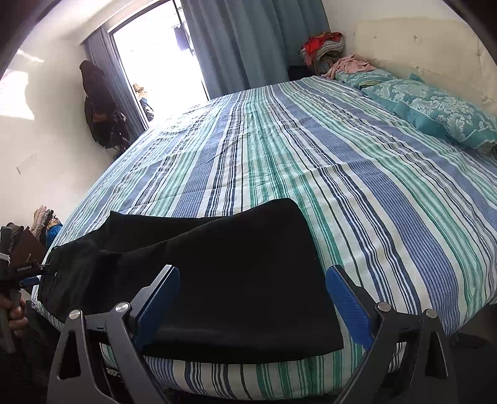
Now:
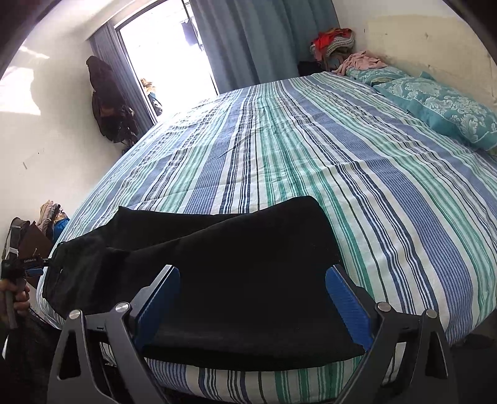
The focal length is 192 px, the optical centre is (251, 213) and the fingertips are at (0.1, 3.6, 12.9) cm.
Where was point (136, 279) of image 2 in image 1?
[128, 282]
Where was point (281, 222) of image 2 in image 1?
[263, 223]
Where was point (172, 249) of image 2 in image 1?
[163, 251]
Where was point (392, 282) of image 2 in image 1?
[370, 279]
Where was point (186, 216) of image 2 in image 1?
[173, 219]
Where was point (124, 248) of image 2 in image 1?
[117, 251]
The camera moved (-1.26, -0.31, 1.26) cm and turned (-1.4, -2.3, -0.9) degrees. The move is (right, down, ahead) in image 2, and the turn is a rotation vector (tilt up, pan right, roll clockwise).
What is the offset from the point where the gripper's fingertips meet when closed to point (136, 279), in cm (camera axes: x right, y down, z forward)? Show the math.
Same point in image 1: (128, 282)
Lens distortion: too large to triangulate
Estimated depth ≈ 20.8 cm
Right of the camera ≈ -15.2 cm
Down from the camera ≈ 8.7 cm
From the fingertips = (right, down, depth) - fingertips = (-15.2, 8.7, 20.8) - (0.1, 3.6, 12.9) = (-15.3, 5.1, 7.9) cm
Between the fingers? no
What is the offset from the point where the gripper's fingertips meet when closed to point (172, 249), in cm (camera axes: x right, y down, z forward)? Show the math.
Same point in image 1: (163, 251)
Lens distortion: small
Corrected for the turn = (163, 251) rotated by (1.4, 2.3, 0.9) degrees = (172, 244)
Shift in y = 244 - 249 = -5 px, too small to triangulate
Estimated depth ≈ 21.9 cm
Right of the camera ≈ -9.7 cm
Down from the camera ≈ 4.4 cm
From the fingertips = (right, down, depth) - fingertips = (-9.7, 4.4, 21.9) - (0.1, 3.6, 12.9) = (-9.8, 0.8, 9.0) cm
Between the fingers? no
